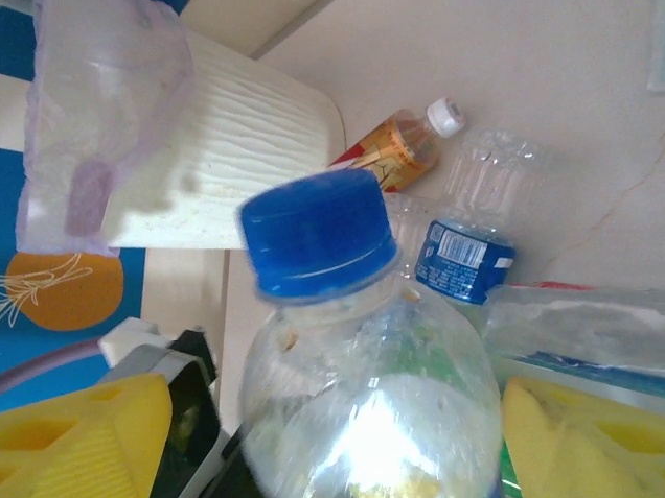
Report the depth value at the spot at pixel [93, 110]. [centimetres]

30.5 centimetres

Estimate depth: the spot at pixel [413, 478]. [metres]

0.086 metres

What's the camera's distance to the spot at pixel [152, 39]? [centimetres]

34.7 centimetres

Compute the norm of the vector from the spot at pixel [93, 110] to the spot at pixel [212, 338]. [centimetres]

54.1 centimetres

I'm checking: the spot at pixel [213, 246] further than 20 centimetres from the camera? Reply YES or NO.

YES

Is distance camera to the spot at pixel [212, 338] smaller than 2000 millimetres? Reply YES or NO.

YES

